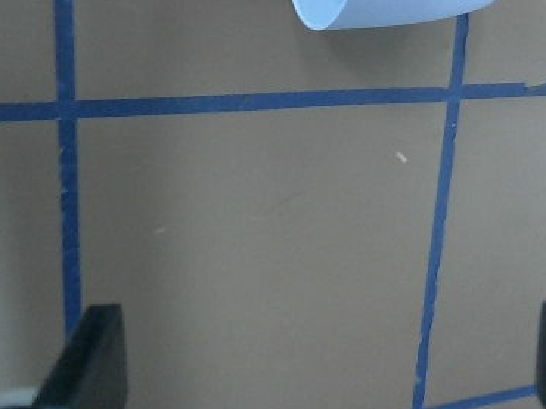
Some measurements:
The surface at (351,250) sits 0.454 meters from the camera.
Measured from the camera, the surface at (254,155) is 0.410 meters away.
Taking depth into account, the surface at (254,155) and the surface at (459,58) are 0.146 meters apart.
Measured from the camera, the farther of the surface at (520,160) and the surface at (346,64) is the surface at (520,160).
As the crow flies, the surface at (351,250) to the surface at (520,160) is 0.134 meters.
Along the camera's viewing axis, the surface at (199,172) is 0.403 meters out.
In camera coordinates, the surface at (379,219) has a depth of 0.453 meters.
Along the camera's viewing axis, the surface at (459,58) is 0.432 meters out.
